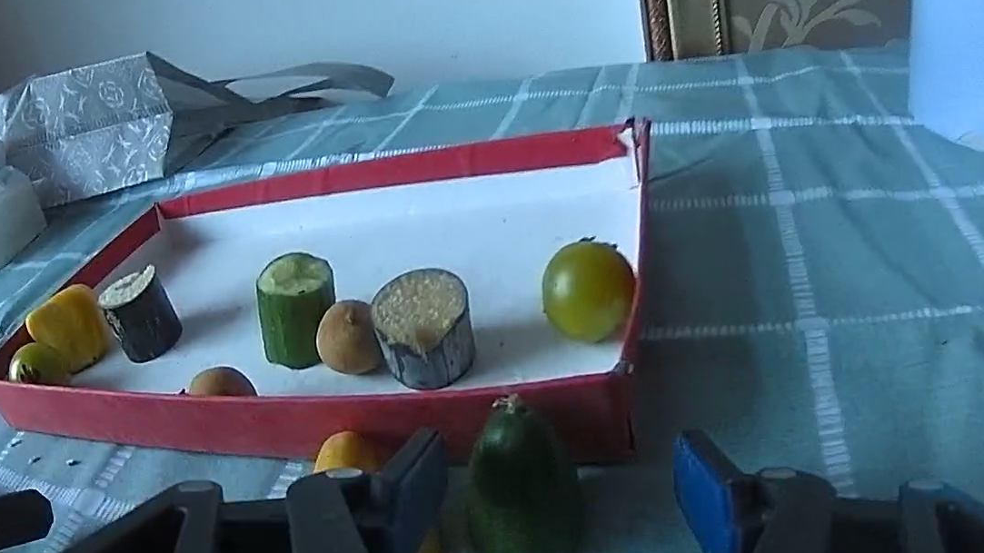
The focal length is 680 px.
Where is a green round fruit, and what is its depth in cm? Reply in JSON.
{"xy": [586, 280], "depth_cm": 23.2}
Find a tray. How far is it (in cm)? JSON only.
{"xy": [481, 210], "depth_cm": 35.0}
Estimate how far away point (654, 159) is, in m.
0.39
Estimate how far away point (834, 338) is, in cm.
23.1
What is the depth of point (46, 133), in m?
0.52
